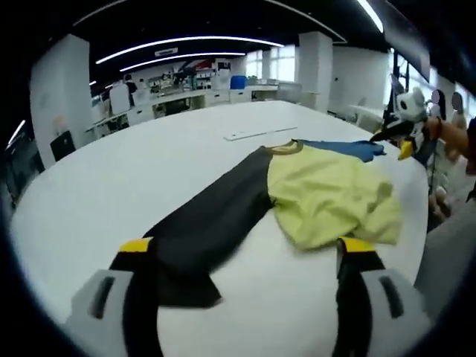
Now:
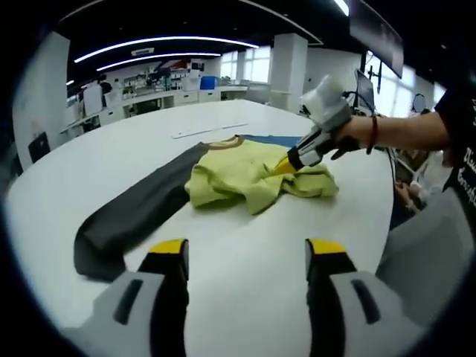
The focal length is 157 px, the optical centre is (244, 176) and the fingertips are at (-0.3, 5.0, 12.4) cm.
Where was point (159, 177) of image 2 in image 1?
[231, 183]
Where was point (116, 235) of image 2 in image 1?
[199, 254]
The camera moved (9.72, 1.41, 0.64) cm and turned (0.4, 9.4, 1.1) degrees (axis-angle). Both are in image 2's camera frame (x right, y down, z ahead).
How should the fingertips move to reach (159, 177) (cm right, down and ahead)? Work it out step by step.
In image 1: (231, 183)
Lens distortion: too large to triangulate
Estimated depth ≈ 27.8 cm
Right of the camera ≈ -16.8 cm
Down from the camera ≈ 0.3 cm
Offset = (right, down, depth) - fingertips = (-16.8, 0.3, 27.8) - (-0.3, 5.0, 12.4) = (-16.5, -4.7, 15.4) cm
If I closed now, would that point be between the fingertips? no
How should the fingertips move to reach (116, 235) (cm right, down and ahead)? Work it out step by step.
In image 1: (199, 254)
Lens distortion: too large to triangulate
Estimated depth ≈ 14.9 cm
Right of the camera ≈ -17.6 cm
Down from the camera ≈ 8.1 cm
Offset = (right, down, depth) - fingertips = (-17.6, 8.1, 14.9) - (-0.3, 5.0, 12.4) = (-17.3, 3.1, 2.5) cm
If I closed now, would that point be between the fingertips? no
